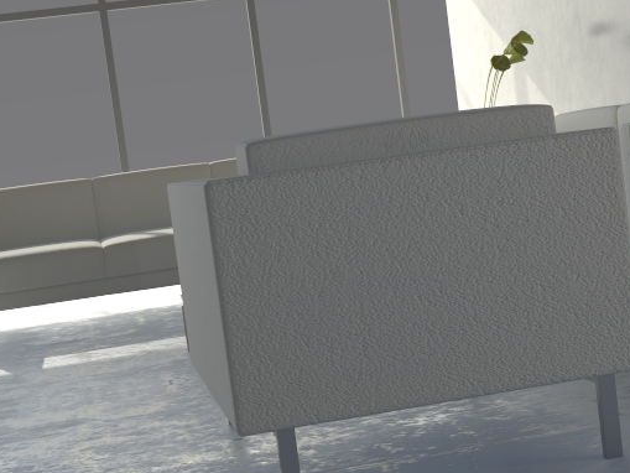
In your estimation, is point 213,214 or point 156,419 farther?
point 156,419

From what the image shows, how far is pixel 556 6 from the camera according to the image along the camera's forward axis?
5.04m

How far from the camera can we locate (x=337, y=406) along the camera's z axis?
1889mm

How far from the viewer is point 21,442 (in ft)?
8.87

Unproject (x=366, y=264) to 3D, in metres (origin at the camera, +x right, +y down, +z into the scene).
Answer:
(0.09, 0.05, 1.89)

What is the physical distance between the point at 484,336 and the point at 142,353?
2.15 metres

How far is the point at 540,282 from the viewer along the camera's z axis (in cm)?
196

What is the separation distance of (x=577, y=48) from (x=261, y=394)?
11.3ft

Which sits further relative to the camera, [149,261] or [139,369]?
[149,261]

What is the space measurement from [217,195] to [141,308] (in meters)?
3.49

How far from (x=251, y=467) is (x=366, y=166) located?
72cm

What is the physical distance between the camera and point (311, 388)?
73.9 inches

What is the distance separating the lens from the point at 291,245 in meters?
1.86

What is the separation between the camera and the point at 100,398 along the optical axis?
10.3 feet

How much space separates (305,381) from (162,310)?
3.27 metres

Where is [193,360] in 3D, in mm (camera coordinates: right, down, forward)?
(-282, 289, 2538)

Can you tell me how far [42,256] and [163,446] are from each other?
2.18 meters

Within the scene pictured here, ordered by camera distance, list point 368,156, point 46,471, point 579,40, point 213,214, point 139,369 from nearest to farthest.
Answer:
point 213,214 < point 368,156 < point 46,471 < point 139,369 < point 579,40

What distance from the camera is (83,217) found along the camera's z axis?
16.8ft

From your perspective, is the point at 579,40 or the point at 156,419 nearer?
the point at 156,419

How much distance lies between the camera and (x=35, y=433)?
2.78m

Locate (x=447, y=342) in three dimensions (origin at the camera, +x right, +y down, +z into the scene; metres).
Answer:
(0.23, 0.18, 1.93)

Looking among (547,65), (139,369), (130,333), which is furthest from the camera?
(547,65)
